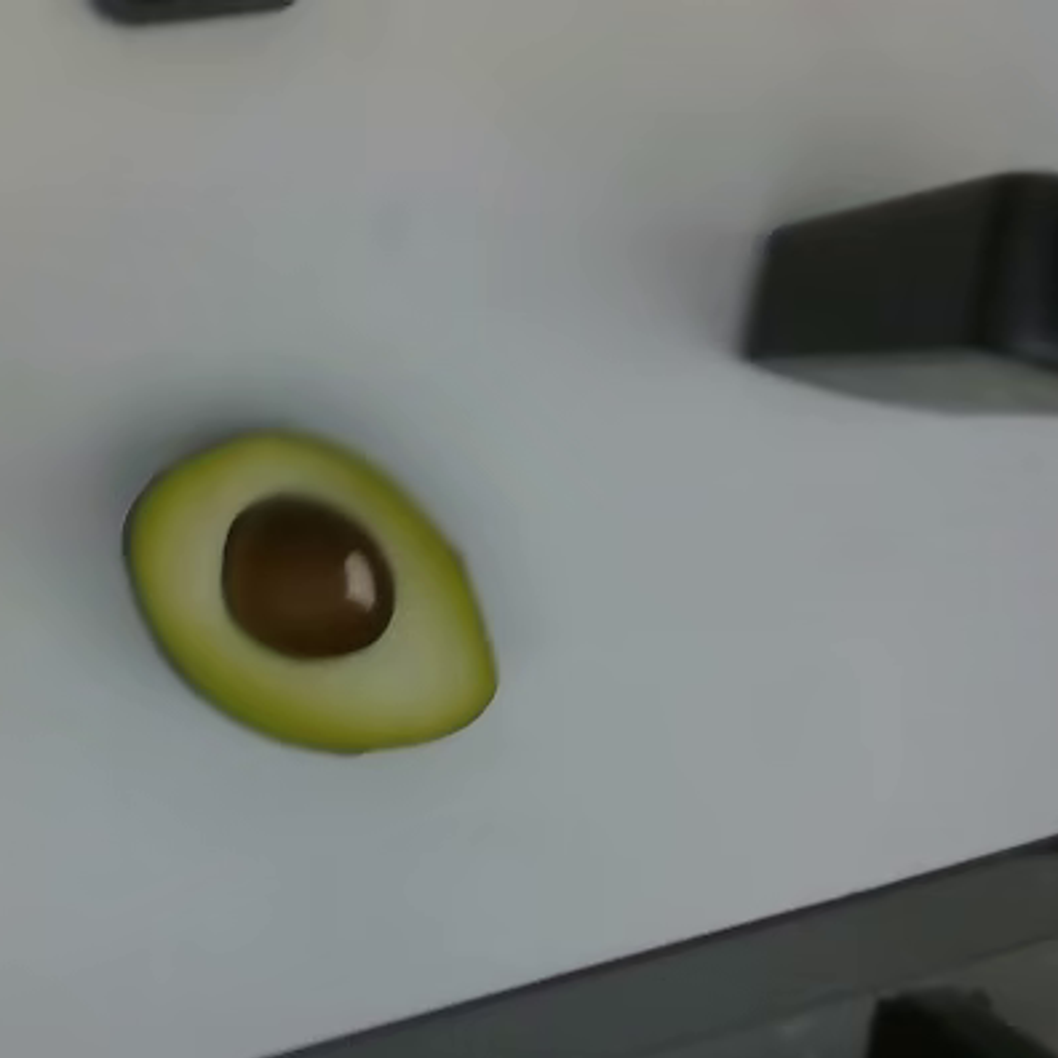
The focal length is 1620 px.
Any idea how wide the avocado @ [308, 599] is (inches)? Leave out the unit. 2.4
